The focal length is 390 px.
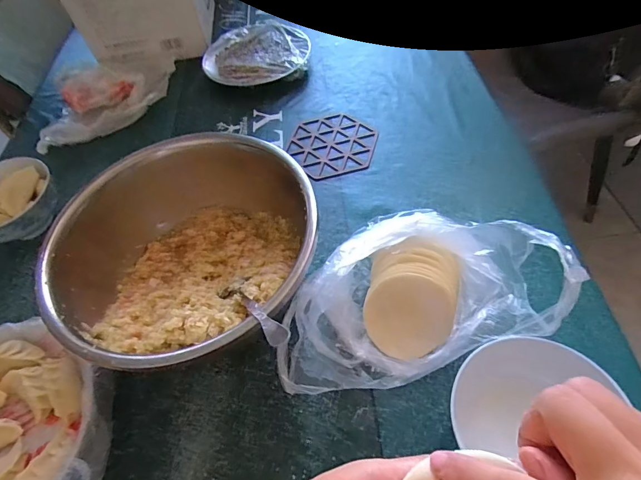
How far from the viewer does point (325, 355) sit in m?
0.352

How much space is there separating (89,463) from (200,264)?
208 millimetres

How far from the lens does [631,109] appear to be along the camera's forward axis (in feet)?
2.683

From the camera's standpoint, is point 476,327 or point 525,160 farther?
point 525,160

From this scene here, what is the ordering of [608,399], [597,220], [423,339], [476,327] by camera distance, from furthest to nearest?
[597,220] > [423,339] > [476,327] > [608,399]

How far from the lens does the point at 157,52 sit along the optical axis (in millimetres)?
749

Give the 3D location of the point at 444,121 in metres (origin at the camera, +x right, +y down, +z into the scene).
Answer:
(0.181, -0.172, 0.563)

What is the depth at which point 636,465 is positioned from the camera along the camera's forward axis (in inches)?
5.49

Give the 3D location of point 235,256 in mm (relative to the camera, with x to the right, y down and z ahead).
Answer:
(-98, 19, 443)

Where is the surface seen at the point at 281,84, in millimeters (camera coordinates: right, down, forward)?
(-64, -259, 644)

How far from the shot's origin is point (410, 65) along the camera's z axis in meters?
0.657

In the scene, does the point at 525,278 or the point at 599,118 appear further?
the point at 599,118

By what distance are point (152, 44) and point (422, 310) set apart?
714 millimetres

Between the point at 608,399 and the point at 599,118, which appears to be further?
the point at 599,118

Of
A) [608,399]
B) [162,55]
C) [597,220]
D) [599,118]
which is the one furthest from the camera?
[597,220]

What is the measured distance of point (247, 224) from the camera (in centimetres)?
47.5

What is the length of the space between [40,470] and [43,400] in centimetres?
6.3

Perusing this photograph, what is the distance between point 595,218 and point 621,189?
0.127 metres

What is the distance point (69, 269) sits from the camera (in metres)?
0.395

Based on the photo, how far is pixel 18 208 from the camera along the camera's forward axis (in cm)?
49.6

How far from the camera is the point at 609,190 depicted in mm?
1270

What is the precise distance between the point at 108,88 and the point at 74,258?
0.434 metres

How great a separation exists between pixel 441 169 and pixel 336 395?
12.50 inches
